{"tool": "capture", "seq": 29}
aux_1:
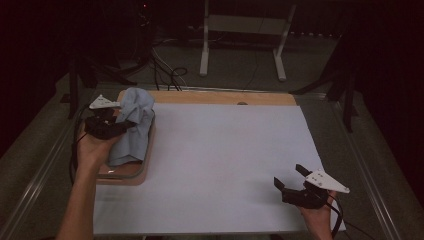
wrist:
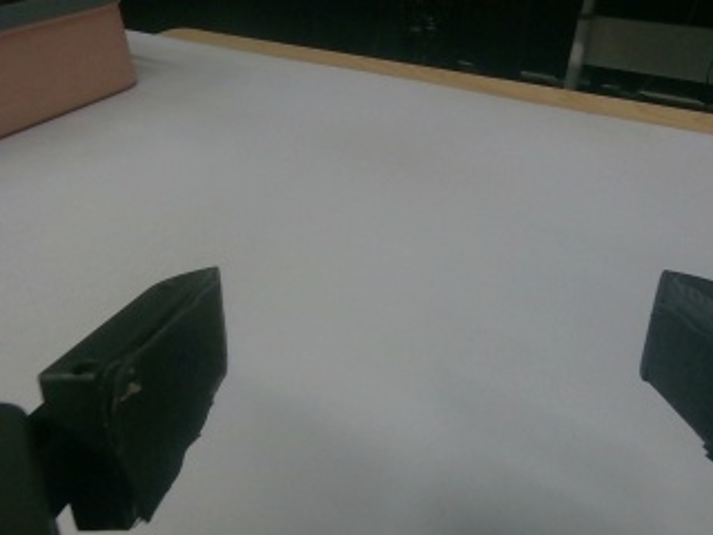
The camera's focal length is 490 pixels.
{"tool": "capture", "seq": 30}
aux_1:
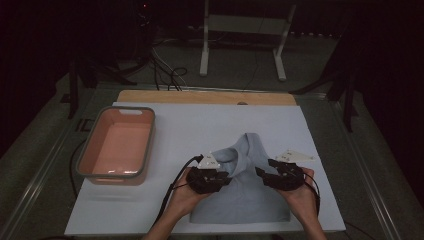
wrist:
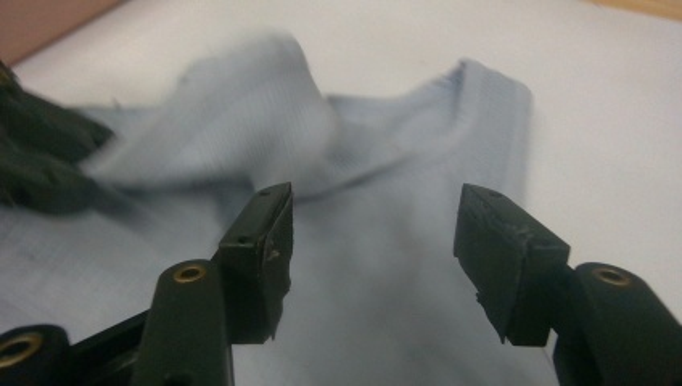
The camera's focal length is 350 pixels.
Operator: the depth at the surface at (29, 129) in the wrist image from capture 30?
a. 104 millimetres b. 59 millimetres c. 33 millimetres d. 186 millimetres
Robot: d
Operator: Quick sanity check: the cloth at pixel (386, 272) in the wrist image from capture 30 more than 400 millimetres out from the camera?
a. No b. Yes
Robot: a
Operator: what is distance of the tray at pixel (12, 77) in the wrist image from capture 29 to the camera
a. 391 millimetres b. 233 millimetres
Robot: a
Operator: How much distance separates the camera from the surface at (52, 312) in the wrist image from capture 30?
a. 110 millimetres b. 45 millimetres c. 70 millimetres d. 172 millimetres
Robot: d
